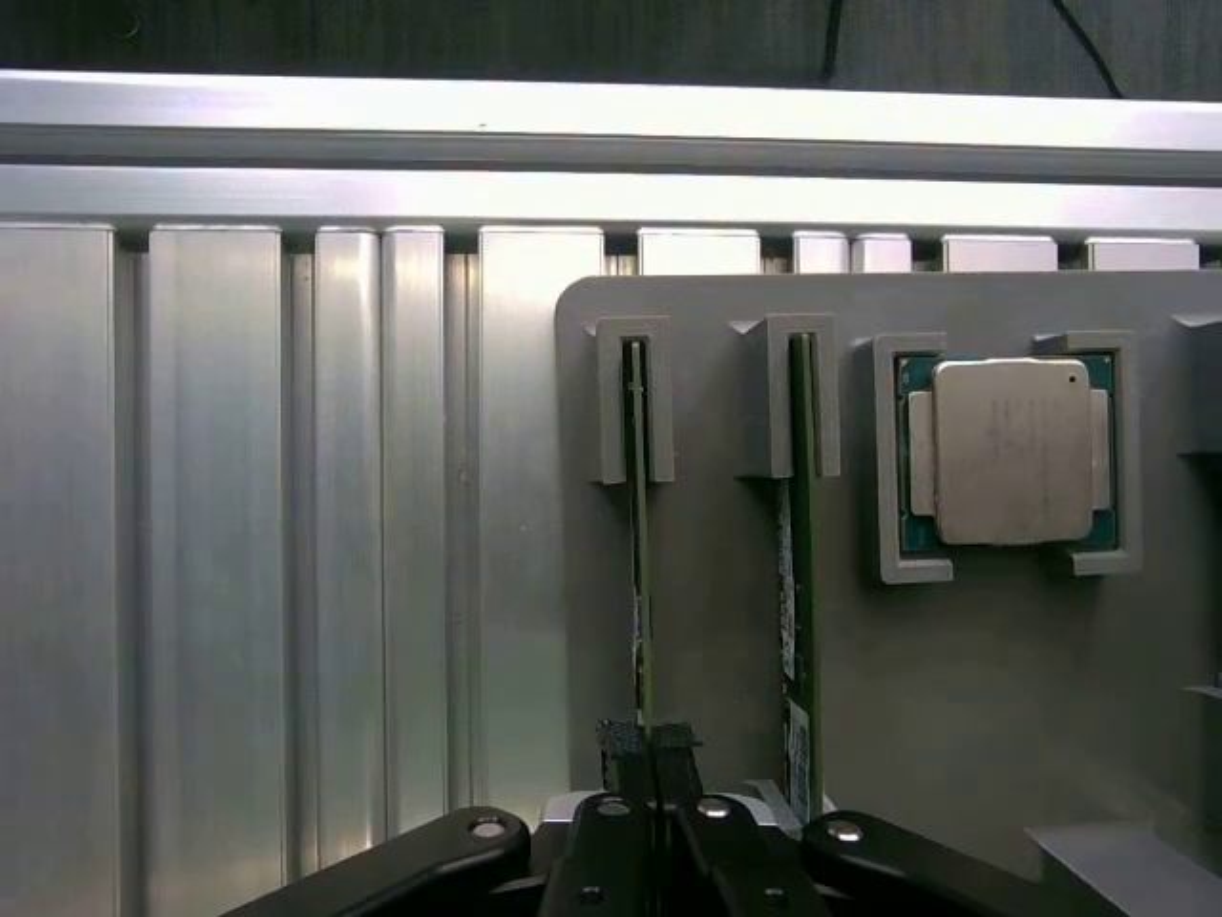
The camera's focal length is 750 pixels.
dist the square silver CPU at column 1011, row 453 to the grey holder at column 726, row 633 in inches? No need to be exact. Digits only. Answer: 3
